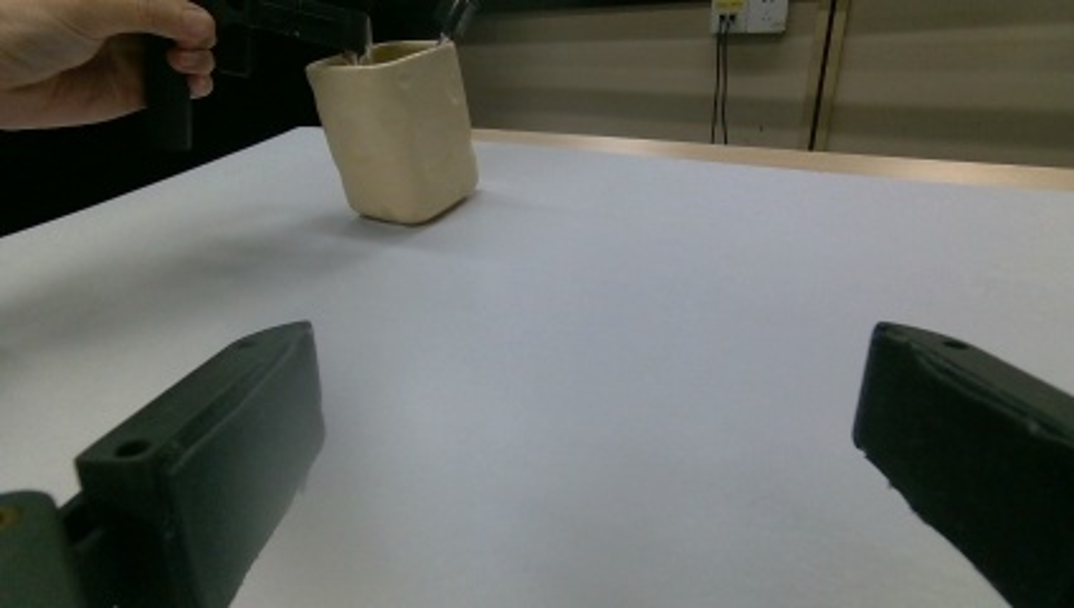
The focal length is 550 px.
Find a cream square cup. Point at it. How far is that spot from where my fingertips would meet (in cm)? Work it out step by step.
Where the fingertips would meet: pixel (579, 335), depth ≈ 11.2 cm
Cream square cup: pixel (393, 110), depth ≈ 34.1 cm
Ahead = object depth − fingertip depth = 34.1 − 11.2 = 22.9 cm
Right of the fingertips ≈ -9.7 cm
Down from the fingertips ≈ -12.6 cm
Straight-line distance = √(ahead² + right² + down²) = √(22.9² + (-9.7)² + (-12.6)²) = 27.9 cm
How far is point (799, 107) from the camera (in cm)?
136.0
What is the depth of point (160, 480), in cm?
5.5
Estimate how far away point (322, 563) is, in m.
0.178
